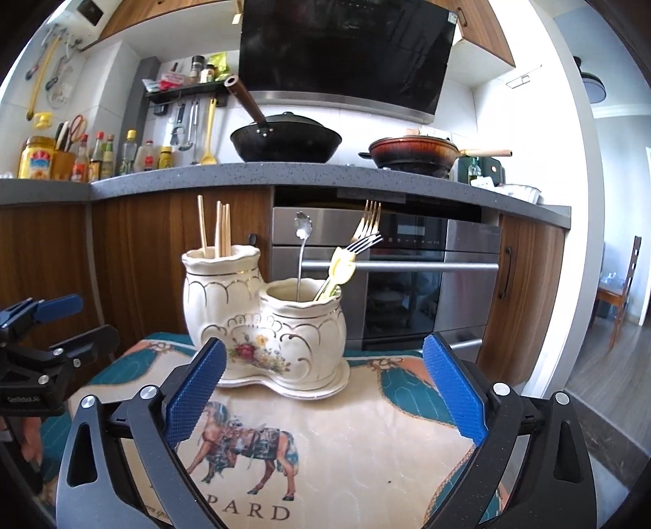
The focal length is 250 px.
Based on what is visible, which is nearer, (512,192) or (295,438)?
(295,438)

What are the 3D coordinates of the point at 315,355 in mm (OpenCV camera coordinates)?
(-10, 78, 217)

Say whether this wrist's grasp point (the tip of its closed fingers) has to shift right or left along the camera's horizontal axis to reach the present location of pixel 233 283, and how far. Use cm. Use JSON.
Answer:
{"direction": "left", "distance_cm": 8.7}

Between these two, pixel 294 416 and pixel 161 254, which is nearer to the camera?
pixel 294 416

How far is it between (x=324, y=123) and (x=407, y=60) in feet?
1.625

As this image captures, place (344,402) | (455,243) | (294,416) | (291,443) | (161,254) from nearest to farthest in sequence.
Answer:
(291,443) → (294,416) → (344,402) → (161,254) → (455,243)

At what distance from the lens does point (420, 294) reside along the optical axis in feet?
1.846

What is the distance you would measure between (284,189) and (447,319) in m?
0.511

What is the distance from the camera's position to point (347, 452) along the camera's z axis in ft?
0.569

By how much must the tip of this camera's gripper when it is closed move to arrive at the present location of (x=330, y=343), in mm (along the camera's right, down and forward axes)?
(3, 32, 96)

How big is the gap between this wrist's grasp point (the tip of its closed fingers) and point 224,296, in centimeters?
12.8

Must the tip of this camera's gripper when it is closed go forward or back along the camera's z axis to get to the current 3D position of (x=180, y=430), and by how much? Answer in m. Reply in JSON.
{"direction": "back", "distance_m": 0.072}

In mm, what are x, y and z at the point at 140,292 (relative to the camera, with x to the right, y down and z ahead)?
(-425, 54, 461)

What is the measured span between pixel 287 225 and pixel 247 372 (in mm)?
310

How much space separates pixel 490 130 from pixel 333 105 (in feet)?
2.743

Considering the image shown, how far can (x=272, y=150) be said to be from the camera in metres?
0.644

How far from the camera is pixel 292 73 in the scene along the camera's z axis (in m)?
0.804

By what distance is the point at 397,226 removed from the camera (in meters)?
0.522

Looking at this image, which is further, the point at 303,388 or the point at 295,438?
the point at 303,388

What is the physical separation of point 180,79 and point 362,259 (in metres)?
1.132

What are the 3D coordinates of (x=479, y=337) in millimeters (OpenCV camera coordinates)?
(461, 207, 629)

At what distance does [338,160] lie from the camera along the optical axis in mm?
1016

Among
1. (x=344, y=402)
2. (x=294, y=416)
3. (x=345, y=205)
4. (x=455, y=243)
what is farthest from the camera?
(x=345, y=205)

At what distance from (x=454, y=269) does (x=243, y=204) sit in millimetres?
473

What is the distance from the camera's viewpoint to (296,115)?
64.2 centimetres

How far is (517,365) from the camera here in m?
0.712

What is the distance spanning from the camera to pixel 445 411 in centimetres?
21.3
